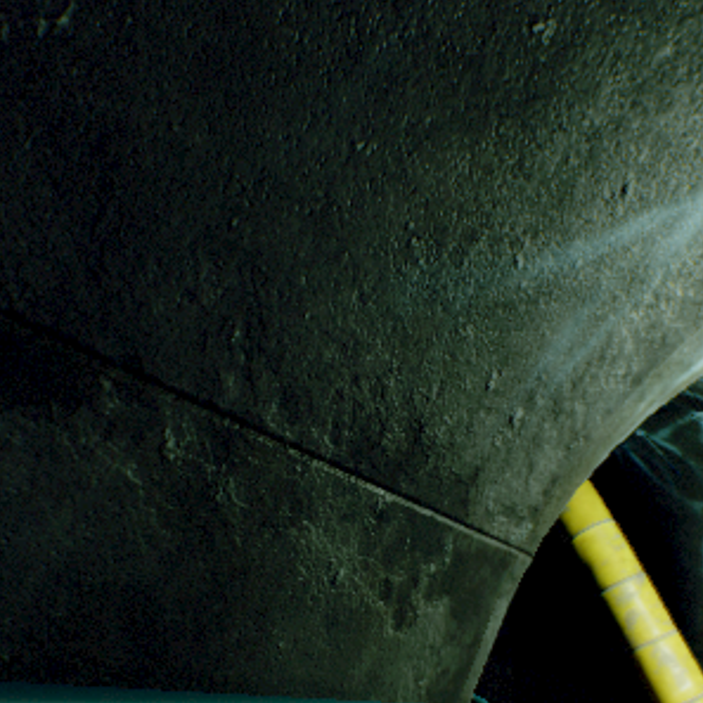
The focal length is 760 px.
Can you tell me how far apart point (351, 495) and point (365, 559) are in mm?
218

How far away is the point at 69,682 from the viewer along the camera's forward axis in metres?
1.33

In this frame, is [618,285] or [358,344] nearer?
[358,344]

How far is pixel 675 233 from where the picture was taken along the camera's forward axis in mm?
2124

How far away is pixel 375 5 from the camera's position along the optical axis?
1382 millimetres

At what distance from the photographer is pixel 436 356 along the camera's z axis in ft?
6.17

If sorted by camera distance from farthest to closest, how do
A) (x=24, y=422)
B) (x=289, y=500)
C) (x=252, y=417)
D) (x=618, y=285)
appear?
(x=618, y=285), (x=289, y=500), (x=252, y=417), (x=24, y=422)

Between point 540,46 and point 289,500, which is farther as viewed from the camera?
point 289,500

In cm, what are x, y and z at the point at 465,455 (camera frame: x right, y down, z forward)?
(32, 31, 212)

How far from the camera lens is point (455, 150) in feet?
5.31

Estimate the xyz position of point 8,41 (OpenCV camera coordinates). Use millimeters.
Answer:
(-446, -386, 1106)

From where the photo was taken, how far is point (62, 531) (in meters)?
1.30

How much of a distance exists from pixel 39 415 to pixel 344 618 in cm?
101

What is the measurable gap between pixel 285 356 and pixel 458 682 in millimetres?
1462

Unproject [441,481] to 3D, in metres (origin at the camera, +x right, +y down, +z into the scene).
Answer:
(0.25, 0.38, 2.09)

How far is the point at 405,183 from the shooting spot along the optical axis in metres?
1.59

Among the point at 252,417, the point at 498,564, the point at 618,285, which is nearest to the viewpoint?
the point at 252,417

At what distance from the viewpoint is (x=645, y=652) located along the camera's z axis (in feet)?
17.2

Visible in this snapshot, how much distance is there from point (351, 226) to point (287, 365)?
302mm

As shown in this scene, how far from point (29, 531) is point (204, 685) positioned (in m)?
0.58

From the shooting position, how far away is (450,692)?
7.77ft

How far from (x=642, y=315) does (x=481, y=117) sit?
0.98 metres

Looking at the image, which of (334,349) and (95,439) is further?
(334,349)
